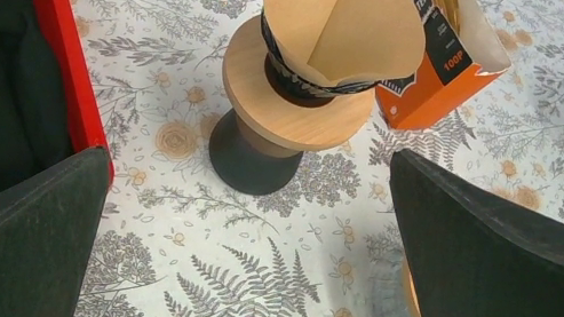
Work out how far the gripper fingertips are from the brown paper coffee filter at x=341, y=12.
Distance is 22.6 centimetres.
you're the gripper. is the orange filter box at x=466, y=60 less than 60 centimetres from your fingertips?
Yes.
